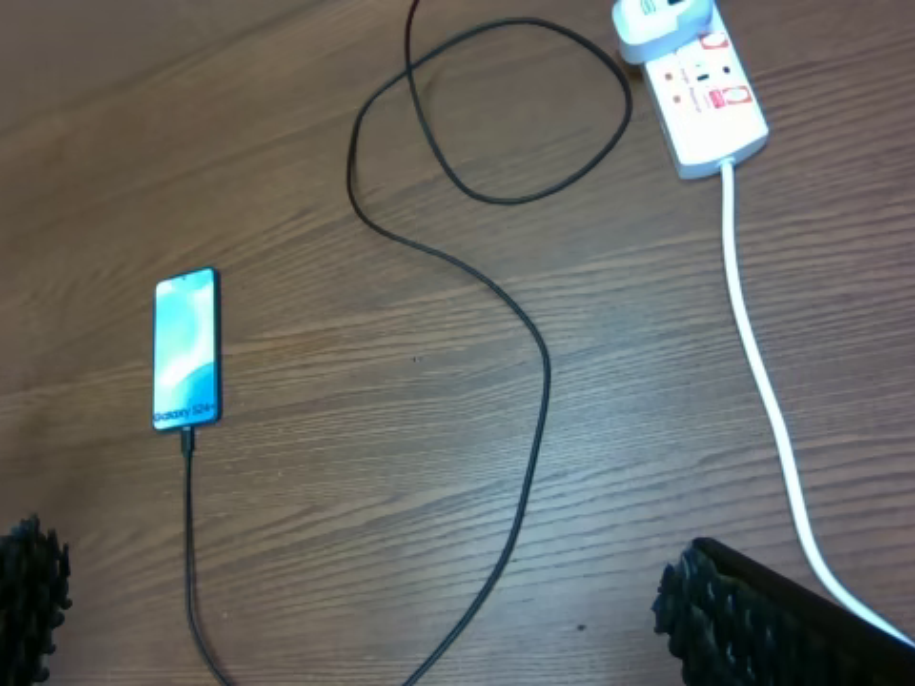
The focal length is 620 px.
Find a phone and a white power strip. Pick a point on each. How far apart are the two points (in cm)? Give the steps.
Phone: pixel (187, 292), depth ≈ 62.6 cm
White power strip: pixel (713, 122), depth ≈ 46.5 cm
Gap across the image ≈ 46.2 cm
Depth gap = 62.6 - 46.5 = 16.1 cm
Distance = √(gap across the image² + depth gap²) = √(46.2² + 16.1²) = 48.9 cm
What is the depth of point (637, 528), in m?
0.433
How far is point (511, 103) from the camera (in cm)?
56.1
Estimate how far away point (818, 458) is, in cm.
40.6
